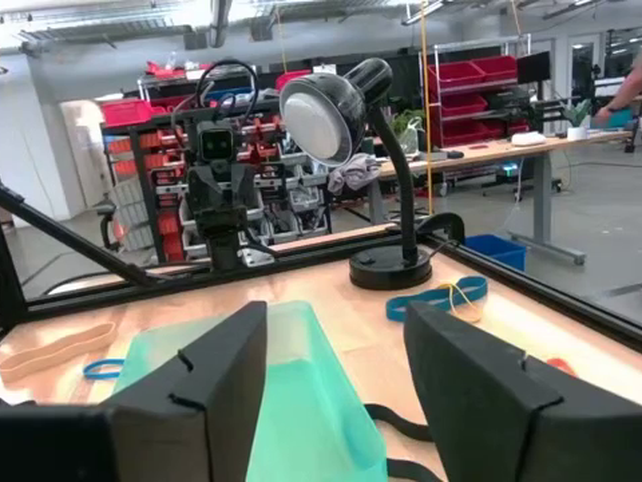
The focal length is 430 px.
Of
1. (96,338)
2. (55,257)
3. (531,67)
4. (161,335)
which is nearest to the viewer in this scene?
(161,335)

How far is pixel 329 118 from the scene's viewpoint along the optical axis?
537mm

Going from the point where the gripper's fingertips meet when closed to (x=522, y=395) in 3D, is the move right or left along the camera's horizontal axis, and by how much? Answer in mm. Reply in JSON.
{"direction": "right", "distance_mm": 25}

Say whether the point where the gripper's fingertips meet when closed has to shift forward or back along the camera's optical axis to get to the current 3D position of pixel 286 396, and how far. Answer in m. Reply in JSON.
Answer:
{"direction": "forward", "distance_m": 0.304}

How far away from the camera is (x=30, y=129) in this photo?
4732mm

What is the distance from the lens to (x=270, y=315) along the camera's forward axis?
459 millimetres

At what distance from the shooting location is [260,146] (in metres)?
2.230

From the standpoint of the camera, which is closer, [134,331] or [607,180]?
[134,331]

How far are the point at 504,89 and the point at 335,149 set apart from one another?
12.069ft

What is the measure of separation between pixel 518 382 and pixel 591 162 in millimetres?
6361

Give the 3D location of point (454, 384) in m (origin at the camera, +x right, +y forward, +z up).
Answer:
(0.025, 0.082, -0.027)

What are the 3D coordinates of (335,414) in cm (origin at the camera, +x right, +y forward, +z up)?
(1.2, 38.2, -15.3)

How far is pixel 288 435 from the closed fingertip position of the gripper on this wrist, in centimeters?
29.3

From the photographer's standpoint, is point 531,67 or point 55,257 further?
point 55,257

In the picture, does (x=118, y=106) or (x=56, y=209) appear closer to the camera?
(x=118, y=106)

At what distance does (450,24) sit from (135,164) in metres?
4.153

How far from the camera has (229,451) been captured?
7.0cm

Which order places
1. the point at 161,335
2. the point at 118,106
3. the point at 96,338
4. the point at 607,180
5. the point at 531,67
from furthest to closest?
the point at 607,180
the point at 531,67
the point at 118,106
the point at 96,338
the point at 161,335

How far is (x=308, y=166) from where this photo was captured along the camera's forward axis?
231.5 centimetres

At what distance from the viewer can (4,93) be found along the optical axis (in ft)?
15.165

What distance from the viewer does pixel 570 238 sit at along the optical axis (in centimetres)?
313.7

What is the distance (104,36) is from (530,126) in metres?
4.469

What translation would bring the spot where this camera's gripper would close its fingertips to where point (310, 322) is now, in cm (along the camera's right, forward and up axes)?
(-1.5, 33.7, -6.4)

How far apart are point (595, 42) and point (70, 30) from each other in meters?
5.827

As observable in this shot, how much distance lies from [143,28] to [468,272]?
510.9 centimetres

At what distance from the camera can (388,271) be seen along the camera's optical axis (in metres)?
0.632

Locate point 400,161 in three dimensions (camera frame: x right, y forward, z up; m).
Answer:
(0.114, 0.641, 0.116)
